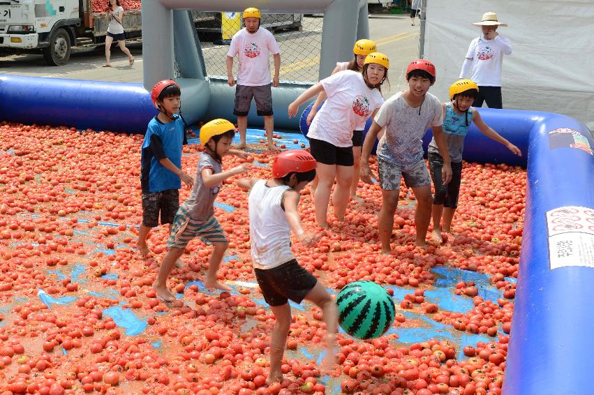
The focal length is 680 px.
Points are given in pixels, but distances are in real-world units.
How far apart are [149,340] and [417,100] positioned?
11.0 feet

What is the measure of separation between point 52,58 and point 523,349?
60.5ft

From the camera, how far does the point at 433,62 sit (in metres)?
13.0

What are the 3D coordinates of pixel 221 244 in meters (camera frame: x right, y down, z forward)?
(-0.66, 0.41, 6.00)

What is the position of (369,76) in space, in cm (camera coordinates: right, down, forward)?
(75, -125, 707)

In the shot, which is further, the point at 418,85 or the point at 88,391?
the point at 418,85

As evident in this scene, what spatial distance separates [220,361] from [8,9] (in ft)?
52.5

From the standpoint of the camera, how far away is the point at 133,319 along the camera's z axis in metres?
5.70

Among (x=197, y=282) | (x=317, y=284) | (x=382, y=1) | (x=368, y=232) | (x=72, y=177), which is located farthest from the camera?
(x=382, y=1)

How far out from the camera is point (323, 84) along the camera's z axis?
7344mm

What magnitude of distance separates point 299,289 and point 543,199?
2892 millimetres

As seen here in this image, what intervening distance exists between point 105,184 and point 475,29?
24.6ft

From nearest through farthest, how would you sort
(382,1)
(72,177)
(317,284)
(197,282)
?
(317,284), (197,282), (72,177), (382,1)

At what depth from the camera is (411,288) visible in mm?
6492

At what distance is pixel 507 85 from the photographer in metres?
13.0

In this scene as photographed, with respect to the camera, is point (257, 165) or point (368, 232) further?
point (257, 165)

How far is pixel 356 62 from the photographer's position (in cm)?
765

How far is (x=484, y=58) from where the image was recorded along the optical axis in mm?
11180

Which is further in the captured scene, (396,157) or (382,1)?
(382,1)

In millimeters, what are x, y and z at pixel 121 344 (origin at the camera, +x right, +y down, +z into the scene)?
(-1355, 1132, 5258)

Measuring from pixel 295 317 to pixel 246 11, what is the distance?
6.27 m

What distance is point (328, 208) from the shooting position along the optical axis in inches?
333

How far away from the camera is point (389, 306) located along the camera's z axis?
191 inches
